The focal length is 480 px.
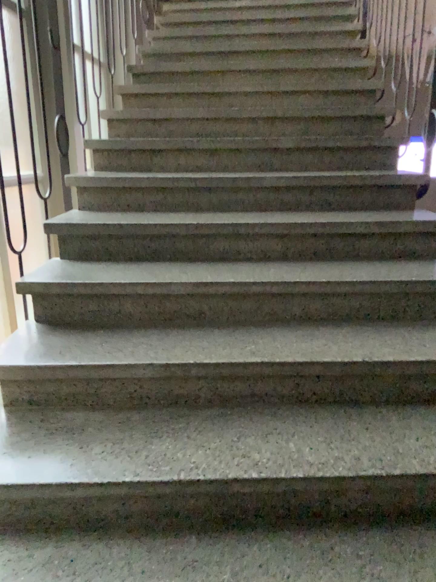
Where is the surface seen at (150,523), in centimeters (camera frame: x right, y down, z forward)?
(-17, 59, 119)

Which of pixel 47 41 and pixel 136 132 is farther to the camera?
pixel 136 132

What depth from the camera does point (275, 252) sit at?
1913mm

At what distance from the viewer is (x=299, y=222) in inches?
74.2

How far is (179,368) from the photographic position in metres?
1.40

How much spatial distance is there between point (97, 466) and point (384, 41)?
2.88 meters

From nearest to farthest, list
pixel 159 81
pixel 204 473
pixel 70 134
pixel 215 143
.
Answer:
pixel 204 473, pixel 70 134, pixel 215 143, pixel 159 81

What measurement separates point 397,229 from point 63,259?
4.45 feet

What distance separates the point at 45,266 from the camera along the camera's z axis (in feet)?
6.02

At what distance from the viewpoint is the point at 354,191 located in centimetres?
214

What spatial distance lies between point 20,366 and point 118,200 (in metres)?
1.01

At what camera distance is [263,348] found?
4.80 feet

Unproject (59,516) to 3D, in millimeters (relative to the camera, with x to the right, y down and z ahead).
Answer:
(-391, 572, 1182)

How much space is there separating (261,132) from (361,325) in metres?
1.34

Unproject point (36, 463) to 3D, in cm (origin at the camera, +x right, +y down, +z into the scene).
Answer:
(-44, 44, 117)

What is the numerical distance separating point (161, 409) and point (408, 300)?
921mm

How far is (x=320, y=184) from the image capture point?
2.17m

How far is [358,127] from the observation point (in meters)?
2.56

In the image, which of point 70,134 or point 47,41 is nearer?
point 47,41

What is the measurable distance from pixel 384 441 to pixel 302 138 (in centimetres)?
170

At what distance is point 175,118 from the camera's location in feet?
8.78

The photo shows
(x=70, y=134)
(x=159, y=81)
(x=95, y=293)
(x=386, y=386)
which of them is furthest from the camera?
(x=159, y=81)

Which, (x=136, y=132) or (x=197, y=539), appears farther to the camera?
(x=136, y=132)
